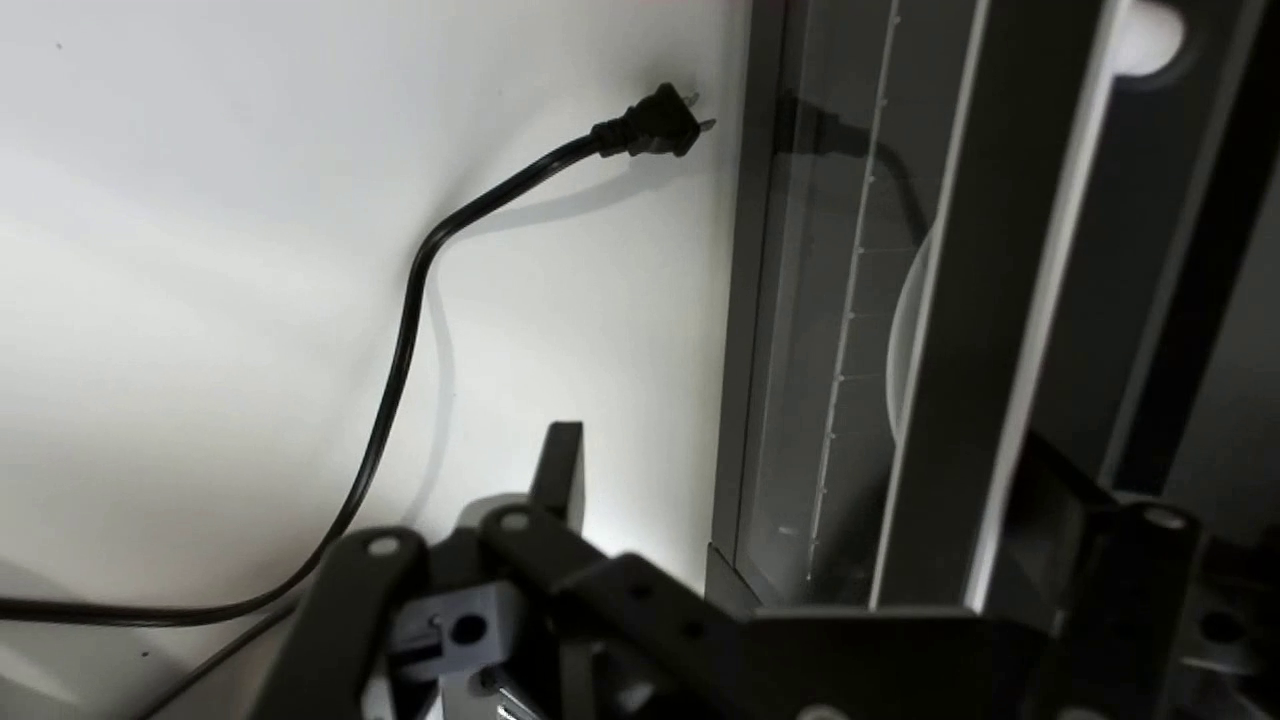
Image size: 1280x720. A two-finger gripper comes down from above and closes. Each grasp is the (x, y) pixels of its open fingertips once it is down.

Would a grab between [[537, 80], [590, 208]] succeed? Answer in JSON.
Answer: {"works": true}

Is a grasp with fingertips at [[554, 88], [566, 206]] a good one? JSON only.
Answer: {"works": true}

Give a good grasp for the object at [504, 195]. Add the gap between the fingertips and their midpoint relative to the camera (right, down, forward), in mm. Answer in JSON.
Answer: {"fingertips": [[544, 109], [573, 190]], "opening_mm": 32, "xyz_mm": [-32, -82, 284]}

